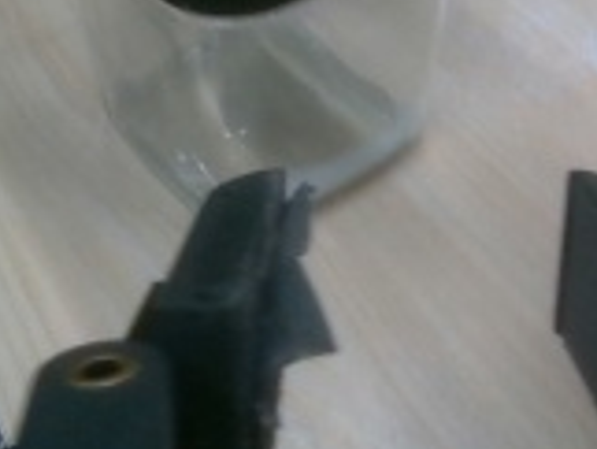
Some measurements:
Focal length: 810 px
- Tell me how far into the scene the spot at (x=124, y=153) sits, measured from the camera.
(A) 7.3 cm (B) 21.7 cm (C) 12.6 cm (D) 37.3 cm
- (B) 21.7 cm
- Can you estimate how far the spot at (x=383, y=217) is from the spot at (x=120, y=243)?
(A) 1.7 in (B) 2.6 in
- (B) 2.6 in
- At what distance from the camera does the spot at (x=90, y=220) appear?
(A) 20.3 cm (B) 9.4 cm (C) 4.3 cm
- (A) 20.3 cm
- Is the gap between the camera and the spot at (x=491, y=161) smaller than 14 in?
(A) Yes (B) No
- (A) Yes
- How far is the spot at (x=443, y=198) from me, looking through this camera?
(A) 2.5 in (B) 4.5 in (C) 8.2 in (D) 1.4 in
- (C) 8.2 in
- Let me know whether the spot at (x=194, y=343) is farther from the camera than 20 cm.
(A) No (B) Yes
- (A) No
